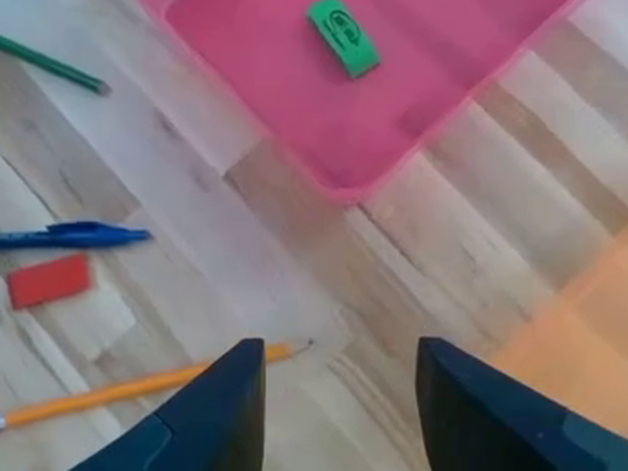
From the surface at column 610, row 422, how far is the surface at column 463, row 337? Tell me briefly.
Roughly 86 mm in a straight line.
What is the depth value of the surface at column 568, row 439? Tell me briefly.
Maybe 68 mm.
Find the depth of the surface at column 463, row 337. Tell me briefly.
About 316 mm from the camera.
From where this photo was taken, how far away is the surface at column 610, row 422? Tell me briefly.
305 mm or so.
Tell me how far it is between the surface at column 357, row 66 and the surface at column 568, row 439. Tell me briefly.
About 296 mm apart.
